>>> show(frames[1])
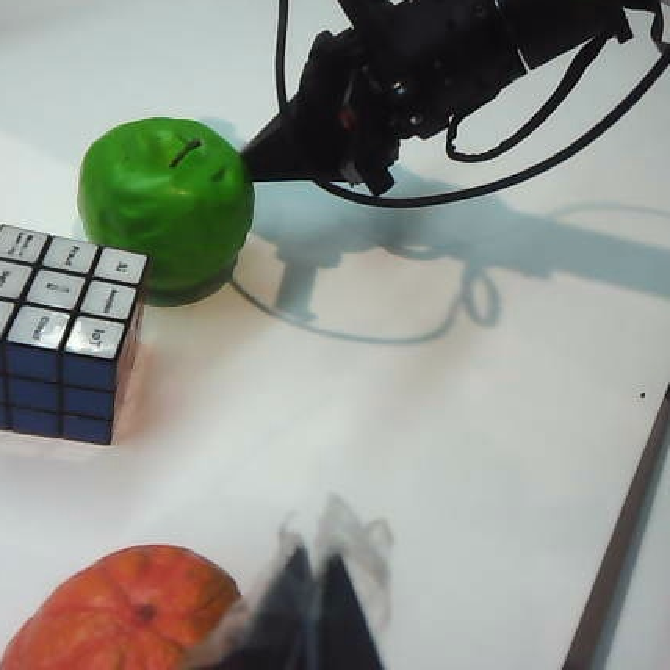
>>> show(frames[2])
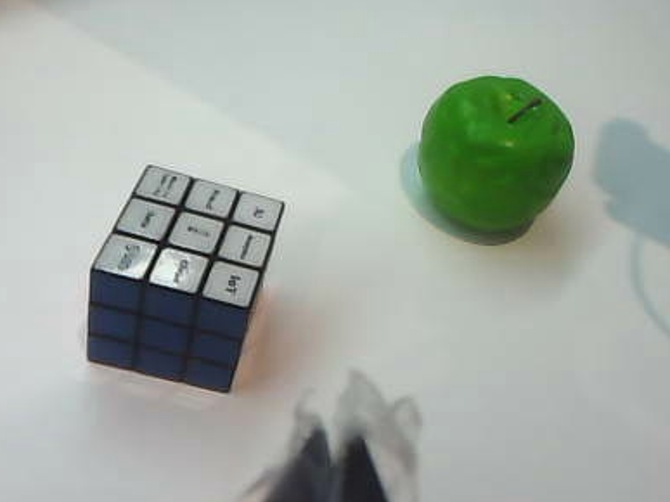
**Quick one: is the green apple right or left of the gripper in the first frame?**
left

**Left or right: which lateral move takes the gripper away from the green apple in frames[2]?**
left

